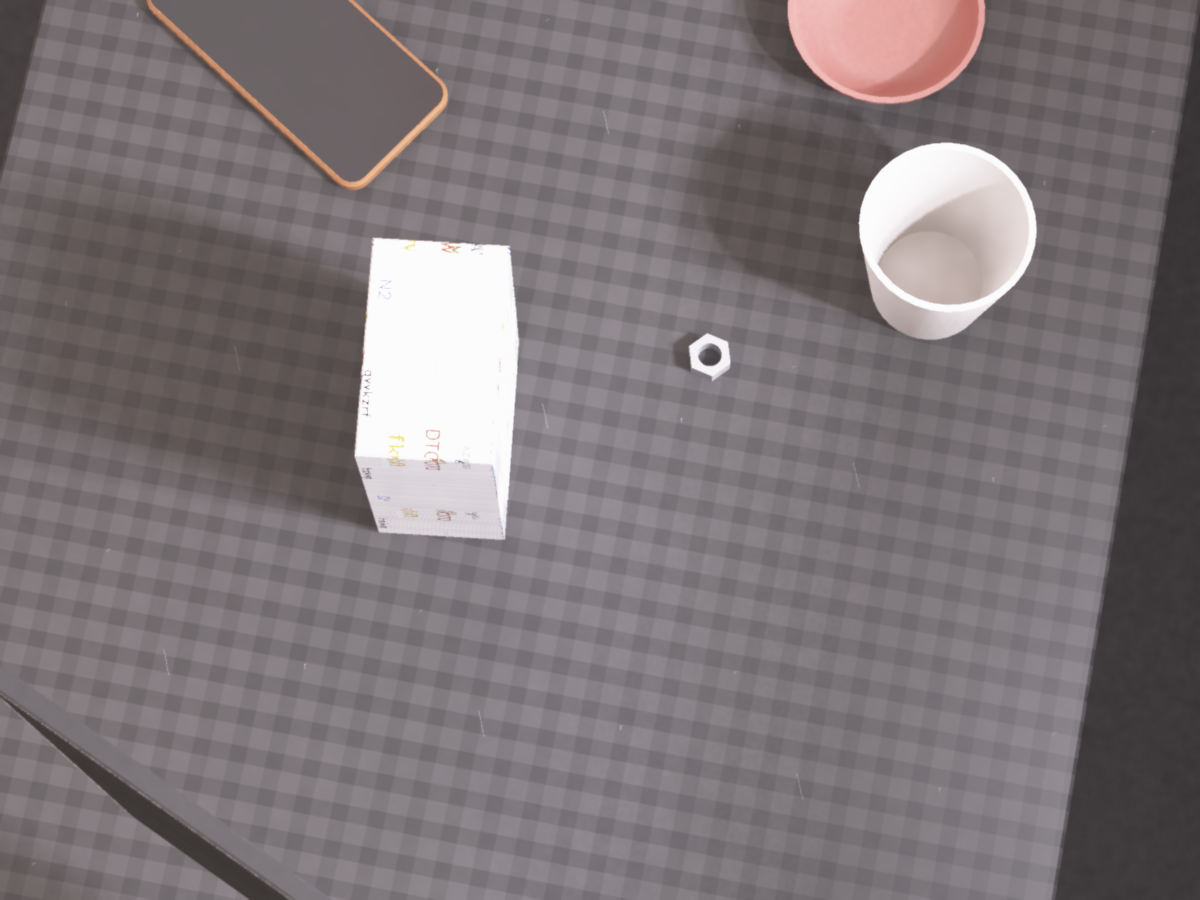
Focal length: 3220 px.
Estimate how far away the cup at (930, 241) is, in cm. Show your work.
True size ≈ 9.0 cm
Endpoints: (872, 294), (1010, 171)
Size in the image = √((1010 - 872)² + (294 - 171)²) = 185 px
Distance from the camera = focal length · true size / size in the image = 3220 · 9.0 / 185 = 156.6 cm
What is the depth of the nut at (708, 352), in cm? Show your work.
True size ≈ 2.4 cm
Endpoints: (706, 334), (712, 380)
Size in the image = √((712 - 706)² + (380 - 334)²) = 46 px
Distance from the camera = focal length · true size / size in the image = 3220 · 2.4 / 46 = 168.0 cm
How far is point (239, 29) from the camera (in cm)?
165.9
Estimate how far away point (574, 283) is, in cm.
163.4
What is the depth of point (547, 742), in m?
1.578
